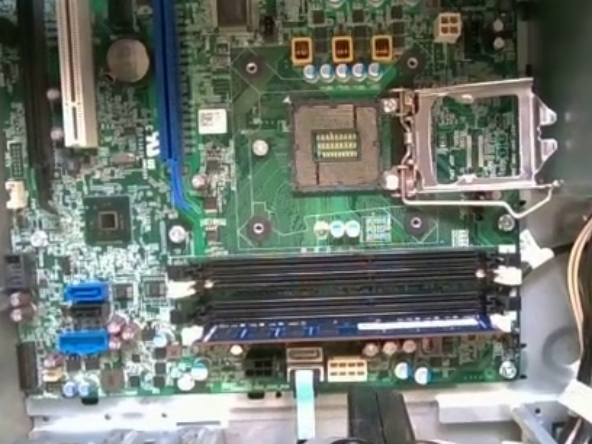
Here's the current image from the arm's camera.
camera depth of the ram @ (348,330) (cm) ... 25.5
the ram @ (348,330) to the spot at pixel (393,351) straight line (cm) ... 3.1
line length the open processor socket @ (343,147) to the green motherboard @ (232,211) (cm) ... 6.1
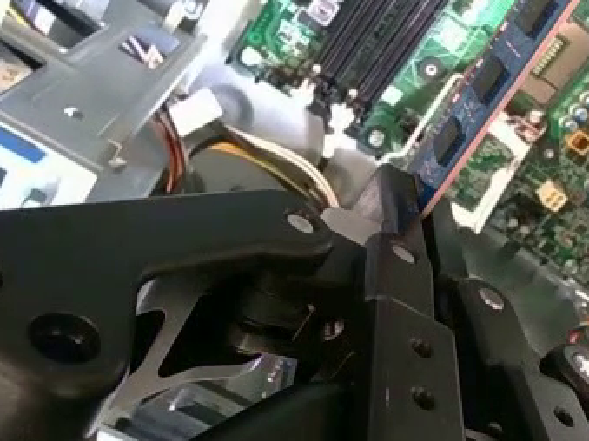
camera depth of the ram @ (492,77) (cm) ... 13.8
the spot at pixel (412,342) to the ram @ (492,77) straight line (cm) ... 7.0
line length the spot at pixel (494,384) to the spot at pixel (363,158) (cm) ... 26.8
